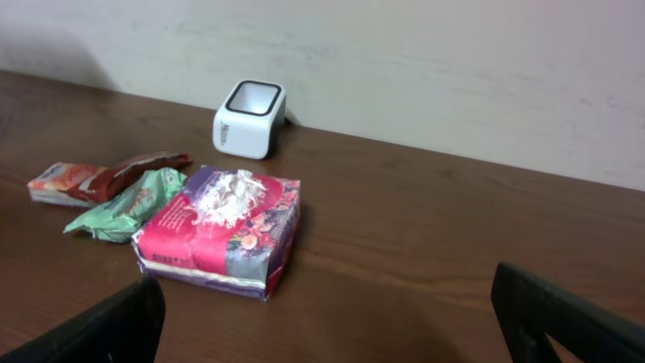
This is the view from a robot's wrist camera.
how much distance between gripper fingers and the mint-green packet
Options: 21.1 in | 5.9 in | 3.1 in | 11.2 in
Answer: 11.2 in
